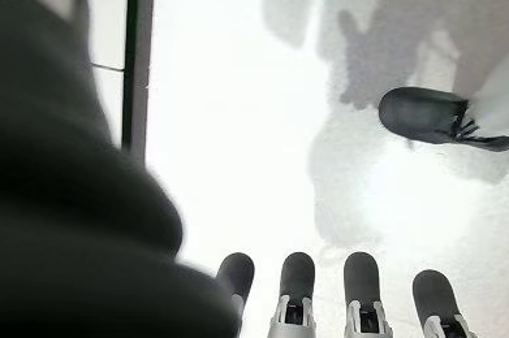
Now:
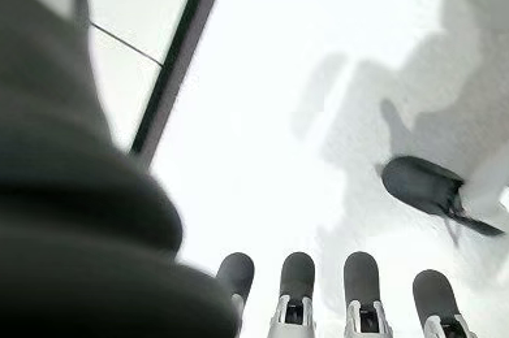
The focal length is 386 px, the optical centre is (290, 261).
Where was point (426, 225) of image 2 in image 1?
[426, 154]
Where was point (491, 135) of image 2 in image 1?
[473, 47]
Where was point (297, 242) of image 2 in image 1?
[305, 213]
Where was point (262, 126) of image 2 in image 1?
[236, 105]
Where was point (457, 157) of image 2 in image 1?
[444, 81]
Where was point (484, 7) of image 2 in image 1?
out of view
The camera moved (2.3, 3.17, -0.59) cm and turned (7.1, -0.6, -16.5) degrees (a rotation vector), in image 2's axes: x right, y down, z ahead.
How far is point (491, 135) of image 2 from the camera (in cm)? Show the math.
In image 1: (473, 47)
Lens distortion: small
Corrected for the turn = (473, 47) rotated by (-7.1, 0.6, 16.5) degrees = (513, 161)
Shift in y = 161 - 135 = 26 px
Pixels from centre = 161 - 261 = -100 px
Depth = (focal length * move down - pixels from centre * move ahead) / shift = (386 * 3.17 - (-100) * (-0.59)) / 26 = (1223.62 - 59) / 26 = 1164.62 / 26 = 44.8 cm
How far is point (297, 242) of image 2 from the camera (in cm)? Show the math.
In image 1: (305, 213)
Lens distortion: small
Corrected for the turn = (305, 213) rotated by (-7.1, 0.6, 16.5) degrees = (315, 267)
Shift in y = 267 - 242 = 25 px
Pixels from centre = 267 - 261 = 6 px
Depth = (focal length * move down - pixels from centre * move ahead) / shift = (386 * 3.17 - 6 * (-0.59)) / 25 = (1223.62 - (-3.54)) / 25 = 1227.16 / 25 = 49.1 cm
